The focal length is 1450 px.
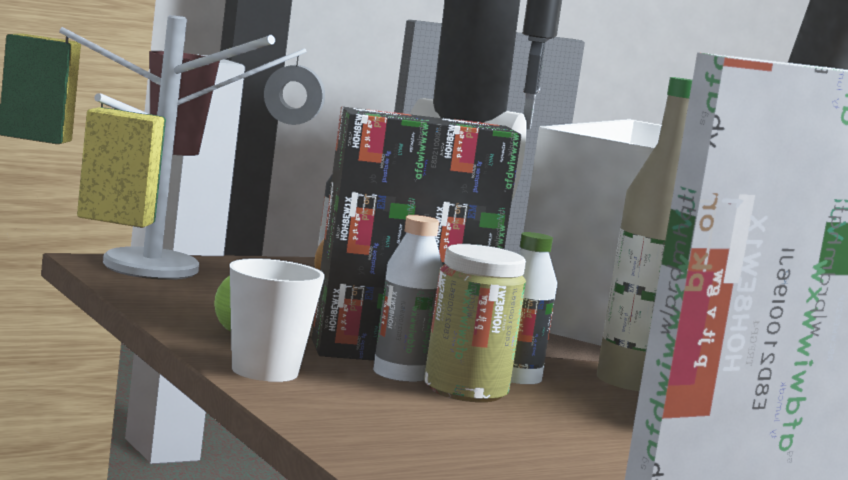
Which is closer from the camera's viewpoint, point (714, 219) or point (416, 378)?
point (714, 219)

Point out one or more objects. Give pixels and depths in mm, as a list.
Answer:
- sponge [39,88]: 1610 mm
- jar [475,323]: 1266 mm

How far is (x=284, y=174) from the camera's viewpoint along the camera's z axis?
446.1cm

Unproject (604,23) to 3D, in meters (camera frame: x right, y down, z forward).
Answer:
(0.596, -0.715, 4.778)

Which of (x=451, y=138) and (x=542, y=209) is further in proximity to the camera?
(x=542, y=209)

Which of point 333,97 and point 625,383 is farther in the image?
point 333,97

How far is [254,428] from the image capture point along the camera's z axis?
1.161m

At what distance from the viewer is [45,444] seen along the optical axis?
3.056m

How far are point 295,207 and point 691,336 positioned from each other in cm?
380.6

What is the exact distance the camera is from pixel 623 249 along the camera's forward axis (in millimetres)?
1396

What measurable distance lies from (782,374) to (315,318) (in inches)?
27.55

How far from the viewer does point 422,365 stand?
4.354 ft

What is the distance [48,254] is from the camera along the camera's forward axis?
5.343ft

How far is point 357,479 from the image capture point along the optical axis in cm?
105.2

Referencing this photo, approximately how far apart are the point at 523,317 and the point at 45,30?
1791mm

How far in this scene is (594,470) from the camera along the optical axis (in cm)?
114.6

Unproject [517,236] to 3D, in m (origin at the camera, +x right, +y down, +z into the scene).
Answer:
(0.227, -0.008, 3.509)

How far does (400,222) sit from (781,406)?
2.037ft
